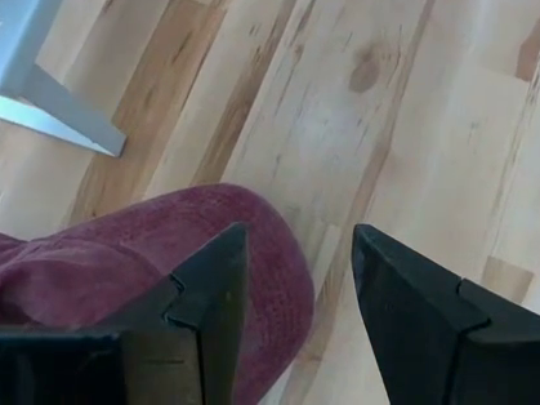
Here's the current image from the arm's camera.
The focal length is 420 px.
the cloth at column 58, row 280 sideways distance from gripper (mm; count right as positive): -110
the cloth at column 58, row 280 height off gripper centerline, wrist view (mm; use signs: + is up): -61
